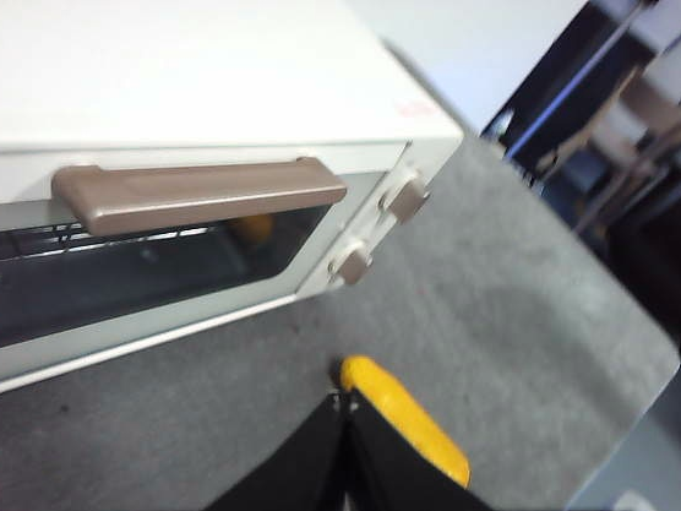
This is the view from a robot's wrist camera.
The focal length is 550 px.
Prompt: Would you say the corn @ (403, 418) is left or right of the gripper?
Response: right

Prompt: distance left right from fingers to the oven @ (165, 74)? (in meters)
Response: left: 0.08 m

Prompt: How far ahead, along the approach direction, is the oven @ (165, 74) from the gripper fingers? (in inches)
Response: 6 in

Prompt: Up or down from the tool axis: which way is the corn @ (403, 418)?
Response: down

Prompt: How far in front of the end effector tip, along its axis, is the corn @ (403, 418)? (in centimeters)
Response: 27 cm

